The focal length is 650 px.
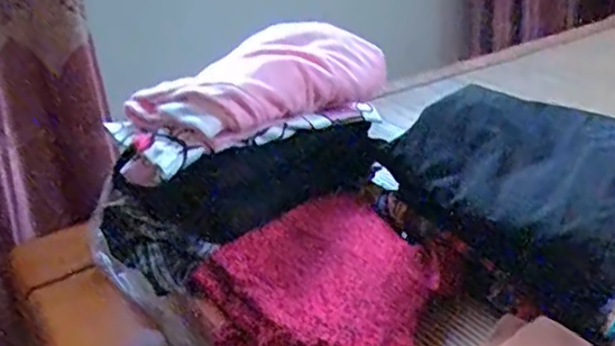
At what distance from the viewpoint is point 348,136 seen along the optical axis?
75.2 centimetres

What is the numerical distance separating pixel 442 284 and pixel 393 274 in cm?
5.0

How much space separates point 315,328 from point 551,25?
153.2 centimetres

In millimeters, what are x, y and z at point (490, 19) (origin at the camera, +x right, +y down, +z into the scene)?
(474, -396, 1682)

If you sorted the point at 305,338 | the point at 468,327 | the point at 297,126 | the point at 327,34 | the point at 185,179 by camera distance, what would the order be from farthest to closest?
the point at 327,34, the point at 297,126, the point at 185,179, the point at 468,327, the point at 305,338

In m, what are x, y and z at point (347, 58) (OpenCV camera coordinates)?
(0.044, -0.125, 0.717)

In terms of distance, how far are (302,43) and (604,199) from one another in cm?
37.3

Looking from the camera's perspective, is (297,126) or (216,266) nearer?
(216,266)

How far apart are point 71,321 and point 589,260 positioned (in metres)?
0.518

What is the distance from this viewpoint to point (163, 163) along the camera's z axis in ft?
1.952

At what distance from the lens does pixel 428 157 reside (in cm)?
60.5

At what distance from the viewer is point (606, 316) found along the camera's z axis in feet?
1.686

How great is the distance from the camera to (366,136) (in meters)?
0.772

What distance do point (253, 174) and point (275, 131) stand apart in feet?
0.172

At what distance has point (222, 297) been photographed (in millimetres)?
560

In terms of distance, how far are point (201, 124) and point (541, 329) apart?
33.3cm

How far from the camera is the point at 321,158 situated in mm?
739

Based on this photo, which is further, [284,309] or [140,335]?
[140,335]

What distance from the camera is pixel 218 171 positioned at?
63.0 centimetres

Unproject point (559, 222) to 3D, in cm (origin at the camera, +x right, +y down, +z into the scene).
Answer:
(19.9, 3.9, 51.4)

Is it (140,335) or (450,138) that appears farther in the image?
(140,335)

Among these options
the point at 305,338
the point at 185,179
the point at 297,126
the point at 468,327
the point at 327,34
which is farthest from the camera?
the point at 327,34

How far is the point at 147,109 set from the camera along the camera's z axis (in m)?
0.640
